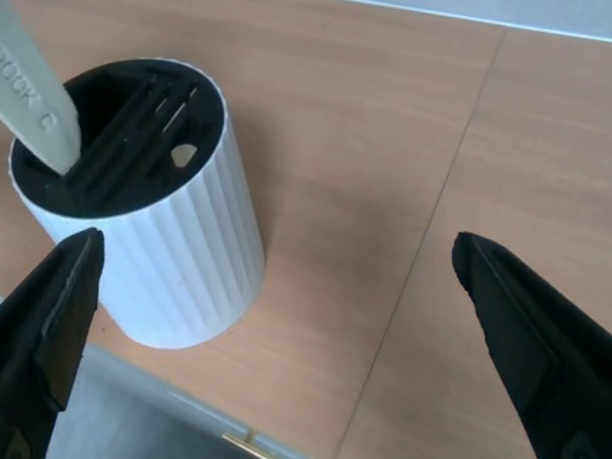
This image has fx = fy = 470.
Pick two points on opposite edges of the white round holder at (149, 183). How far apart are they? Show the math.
Real size ≈ 23.1 cm
Endpoints: (71, 80), (246, 310)
Size in the image = √((246 - 71)² + (310 - 80)²) = 289 px
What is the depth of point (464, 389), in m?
0.39
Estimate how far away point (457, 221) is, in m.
0.47
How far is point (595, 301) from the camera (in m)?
0.41
